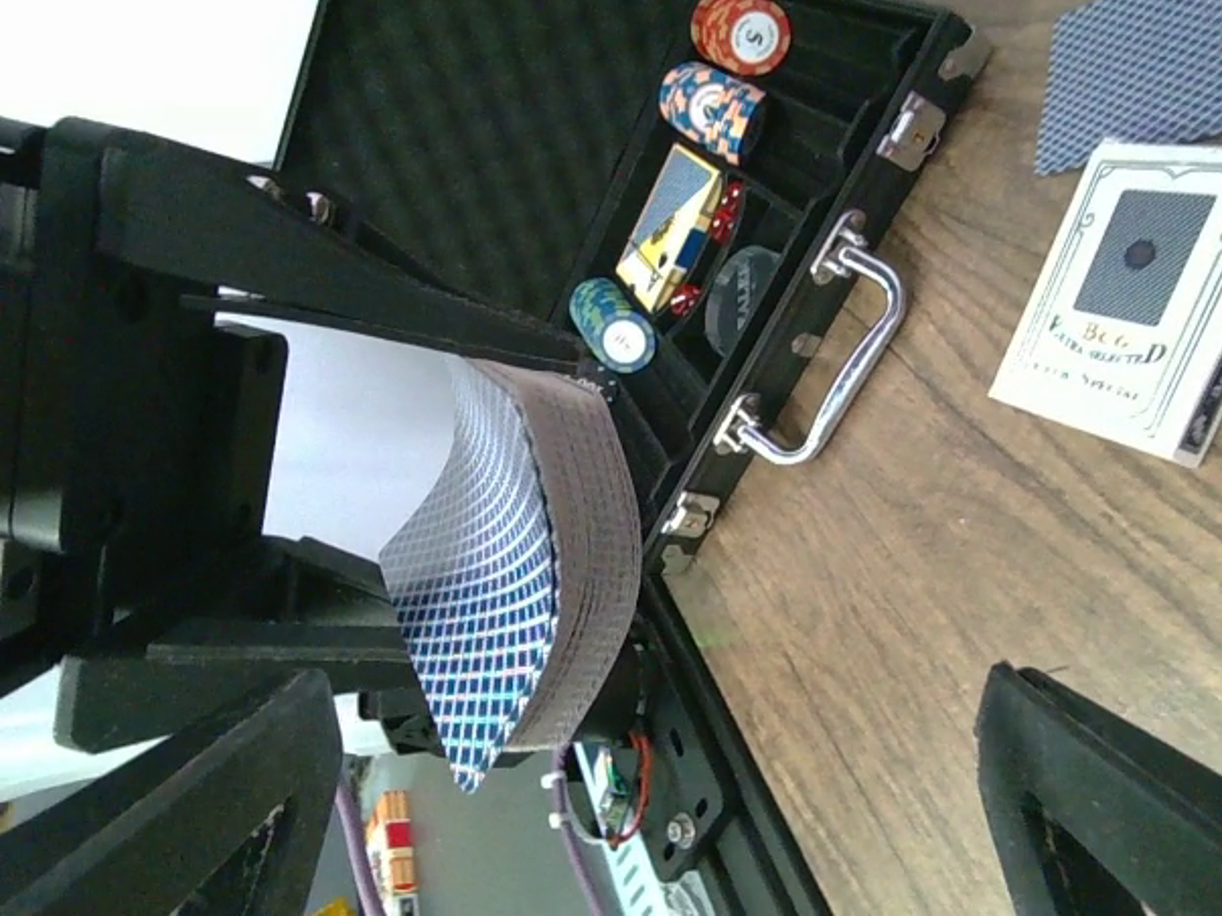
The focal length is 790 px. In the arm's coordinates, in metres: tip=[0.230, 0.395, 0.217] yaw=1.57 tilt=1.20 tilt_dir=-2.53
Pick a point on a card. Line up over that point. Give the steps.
Card: at (1168, 266)
Going straight down, the gripper lands: right of the picture
Error right in the picture ~ 0.010 m, ignoring height (the point only appears left of the landing spot because of the viewpoint)
Error up in the picture ~ 0.135 m
Picture right, in the arm's axes = (cos(yaw), sin(yaw)) = (cos(1.57), sin(1.57)) = (0.001, 1.000)
Picture up, in the arm's axes = (-sin(yaw), cos(yaw)) = (-1.000, 0.001)
Move = error right * picture right + error up * picture up = 0.010 * (0.001, 1.000) + 0.135 * (-1.000, 0.001) = (-0.135, 0.010) m
Goal = tip + move = (0.230, 0.395) + (-0.135, 0.010) = (0.095, 0.405) m
Length of the move = sqrt((-0.135)**2 + 0.010**2) = 0.135 m
Already lined up (within 0.02 m)? 0.135 >= 0.02, so no
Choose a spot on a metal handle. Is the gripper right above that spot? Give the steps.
Metal handle: at (844, 256)
Going straight down, the gripper lands: right of the picture
Error right in the picture ~ -0.103 m
Error up in the picture ~ 0.206 m
Picture right, in the arm's axes = (cos(yaw), sin(yaw)) = (cos(1.57), sin(1.57)) = (0.001, 1.000)
Picture up, in the arm's axes = (-sin(yaw), cos(yaw)) = (-1.000, 0.001)
Move = error right * picture right + error up * picture up = -0.103 * (0.001, 1.000) + 0.206 * (-1.000, 0.001) = (-0.206, -0.103) m
Goal = tip + move = (0.230, 0.395) + (-0.206, -0.103) = (0.024, 0.292) m
Length of the move = sqrt((-0.206)**2 + (-0.103)**2) = 0.230 m
Lined up (within 0.02 m)? 0.230 >= 0.02, so no
